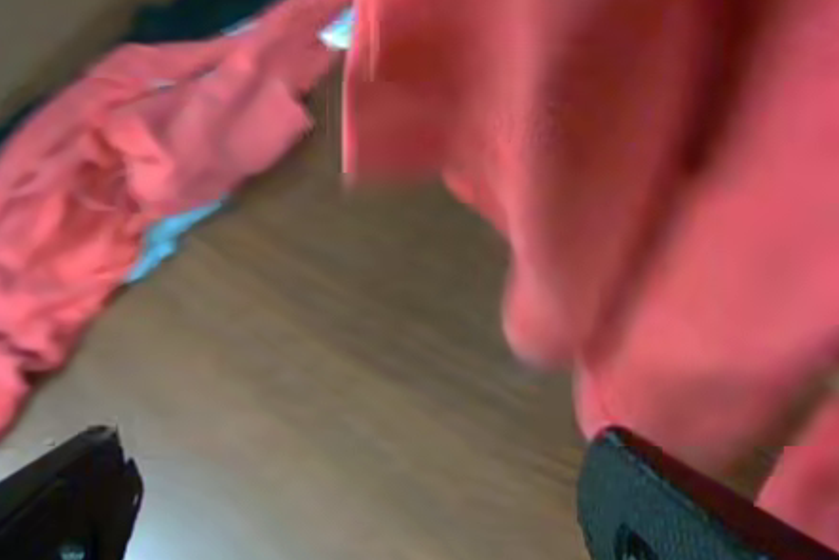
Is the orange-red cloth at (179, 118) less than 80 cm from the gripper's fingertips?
yep
